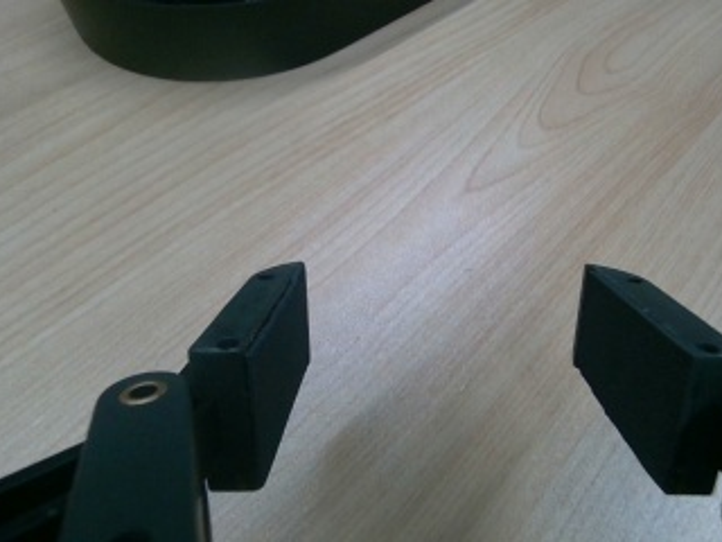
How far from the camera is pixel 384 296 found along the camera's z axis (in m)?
0.143

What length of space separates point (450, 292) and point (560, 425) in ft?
0.153

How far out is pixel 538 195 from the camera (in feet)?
0.536

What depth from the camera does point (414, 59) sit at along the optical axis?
212mm

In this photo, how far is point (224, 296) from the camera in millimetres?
145

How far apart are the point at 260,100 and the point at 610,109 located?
140 millimetres

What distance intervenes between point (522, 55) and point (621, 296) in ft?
0.546

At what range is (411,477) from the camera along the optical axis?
0.374ft

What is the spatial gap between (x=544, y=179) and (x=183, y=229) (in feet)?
0.402

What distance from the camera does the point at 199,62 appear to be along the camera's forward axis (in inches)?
7.84

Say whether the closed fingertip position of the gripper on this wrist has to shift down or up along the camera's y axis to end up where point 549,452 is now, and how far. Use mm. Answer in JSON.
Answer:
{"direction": "down", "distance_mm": 37}

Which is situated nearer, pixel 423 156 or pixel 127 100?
pixel 423 156

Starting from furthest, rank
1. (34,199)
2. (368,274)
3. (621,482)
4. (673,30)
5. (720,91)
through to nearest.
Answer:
(673,30) > (720,91) > (34,199) > (368,274) > (621,482)

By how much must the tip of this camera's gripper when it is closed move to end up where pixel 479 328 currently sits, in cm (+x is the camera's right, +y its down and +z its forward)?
(1.5, 0.9, 2.3)

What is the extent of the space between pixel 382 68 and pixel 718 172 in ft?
0.448

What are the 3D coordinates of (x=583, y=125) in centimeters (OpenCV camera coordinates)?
(8.6, -5.6, 18.3)

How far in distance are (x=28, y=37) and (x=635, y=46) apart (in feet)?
0.895

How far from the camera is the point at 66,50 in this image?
0.222 metres

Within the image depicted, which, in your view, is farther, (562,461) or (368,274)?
(368,274)

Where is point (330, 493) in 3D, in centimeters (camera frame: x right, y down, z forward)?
(-0.7, 5.1, 11.3)

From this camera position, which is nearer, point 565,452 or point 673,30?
point 565,452

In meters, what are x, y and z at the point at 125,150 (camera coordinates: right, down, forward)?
(-0.085, -0.044, 0.184)

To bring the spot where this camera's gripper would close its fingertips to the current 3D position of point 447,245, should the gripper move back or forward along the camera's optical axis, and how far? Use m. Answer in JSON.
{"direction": "forward", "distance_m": 0.040}

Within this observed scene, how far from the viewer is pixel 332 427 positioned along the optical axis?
0.399ft

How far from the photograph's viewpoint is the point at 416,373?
0.129 m

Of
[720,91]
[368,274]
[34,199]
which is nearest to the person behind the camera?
[368,274]

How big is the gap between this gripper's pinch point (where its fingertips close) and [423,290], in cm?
3.1
